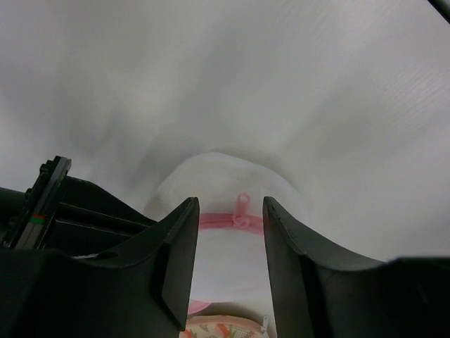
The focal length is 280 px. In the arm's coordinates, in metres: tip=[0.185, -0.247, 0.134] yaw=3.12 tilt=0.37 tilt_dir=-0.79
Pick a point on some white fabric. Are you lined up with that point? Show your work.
White fabric: pixel (324, 91)
Spot straight below the gripper: (268, 115)
Offset right in the picture ≈ 0.043 m
Offset up in the picture ≈ 0.024 m
Picture right, in the arm's axes = (cos(yaw), sin(yaw)) = (cos(3.12), sin(3.12)) = (-1.000, 0.022)
Picture up, in the arm's axes = (-sin(yaw), cos(yaw)) = (-0.022, -1.000)
Move = offset right × picture right + offset up × picture up = 0.043 × (-1.000, 0.022) + 0.024 × (-0.022, -1.000) = (-0.044, -0.023) m
Goal = tip + move = (0.185, -0.247) + (-0.044, -0.023) = (0.141, -0.270) m
Length of the move = √((-0.044)² + (-0.023)²) = 0.050 m
Lined up (within 0.02 m)? 0.050 ≥ 0.02, so no
